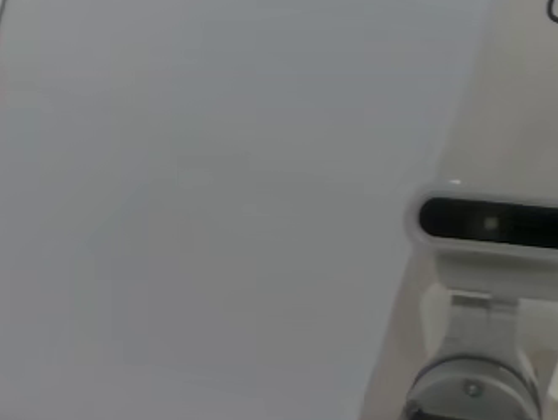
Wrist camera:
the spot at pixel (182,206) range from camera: 854 mm
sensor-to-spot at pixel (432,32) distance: 853 mm
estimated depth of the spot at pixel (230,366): 848 mm
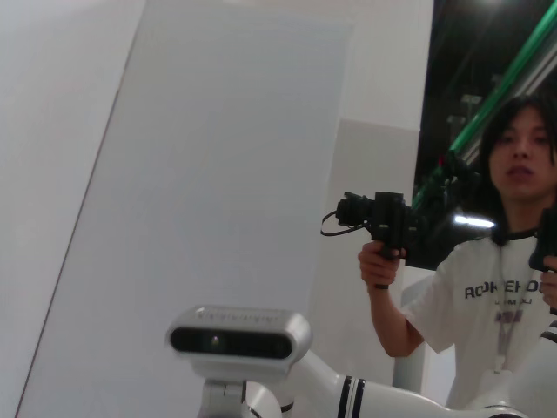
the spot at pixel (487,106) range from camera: 3272 mm
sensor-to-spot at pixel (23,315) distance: 738 mm
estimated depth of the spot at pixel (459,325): 1217 mm
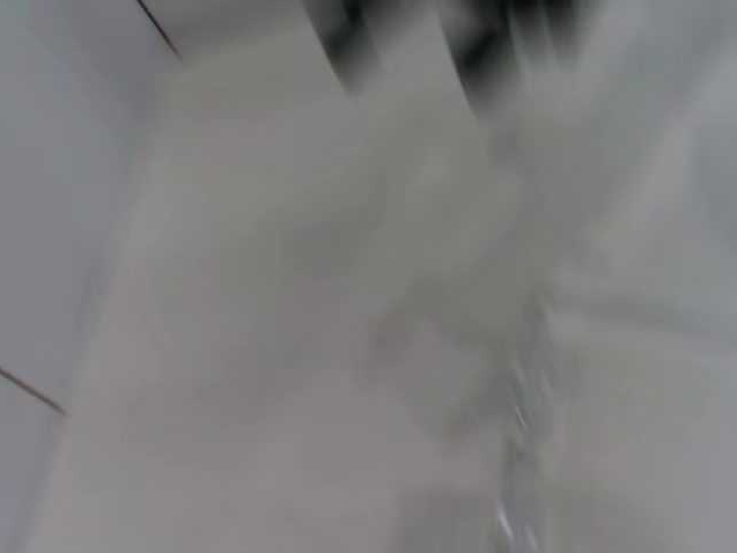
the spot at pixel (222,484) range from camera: 461 mm
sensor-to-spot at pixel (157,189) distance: 624 mm
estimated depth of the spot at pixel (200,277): 563 mm
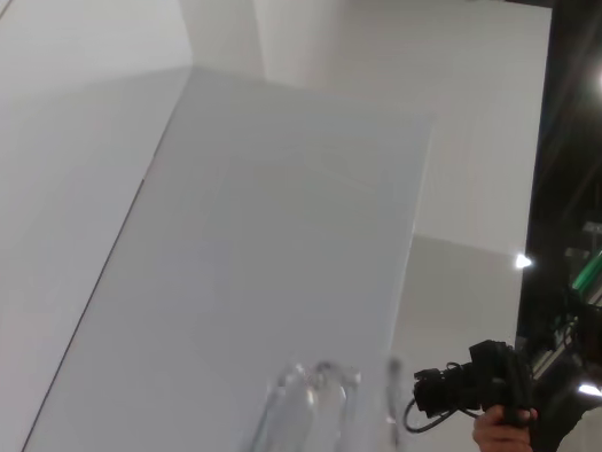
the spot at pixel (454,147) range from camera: 2107 mm
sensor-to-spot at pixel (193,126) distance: 1052 mm
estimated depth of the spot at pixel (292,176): 1017 mm
